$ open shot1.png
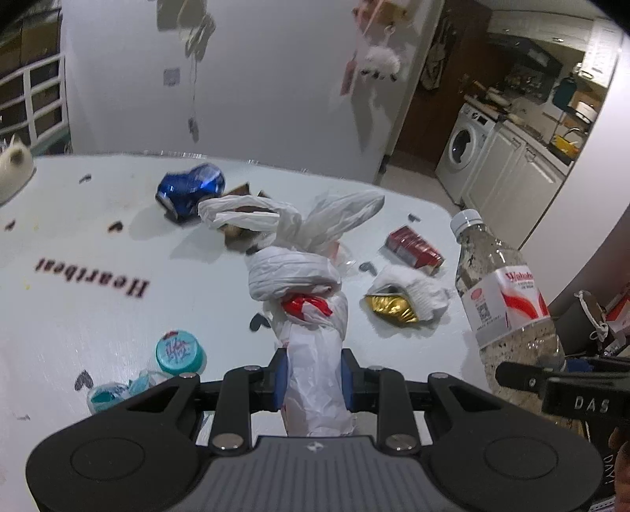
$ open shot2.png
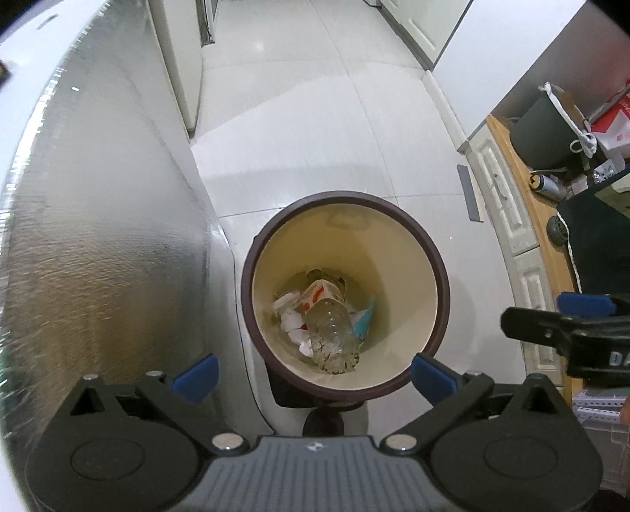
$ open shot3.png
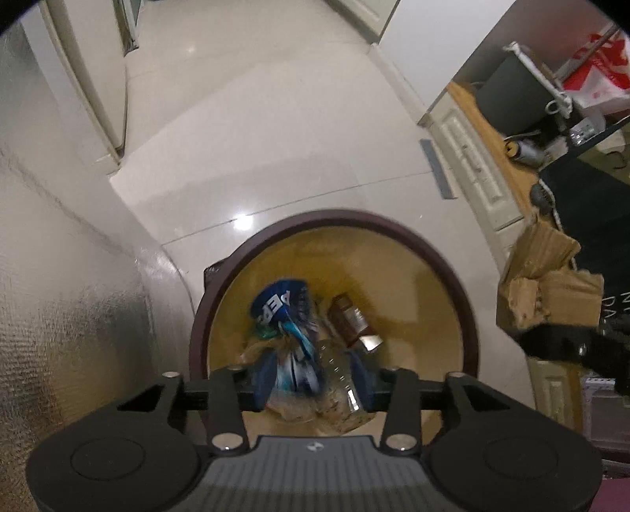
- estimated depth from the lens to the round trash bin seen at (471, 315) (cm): 24.8
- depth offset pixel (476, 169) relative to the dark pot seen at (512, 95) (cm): 25.0
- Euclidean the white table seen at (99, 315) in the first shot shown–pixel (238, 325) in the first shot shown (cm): 18.0
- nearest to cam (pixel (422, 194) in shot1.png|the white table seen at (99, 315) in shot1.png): white table seen at (99, 315) in shot1.png
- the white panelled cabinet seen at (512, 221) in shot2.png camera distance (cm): 87.0
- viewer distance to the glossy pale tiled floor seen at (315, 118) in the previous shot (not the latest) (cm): 99.2
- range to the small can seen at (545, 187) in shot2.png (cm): 70.0
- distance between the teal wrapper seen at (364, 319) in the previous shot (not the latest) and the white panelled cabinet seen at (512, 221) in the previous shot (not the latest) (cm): 77.8
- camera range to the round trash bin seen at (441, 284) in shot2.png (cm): 34.6
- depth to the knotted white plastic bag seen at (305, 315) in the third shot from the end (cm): 14.5
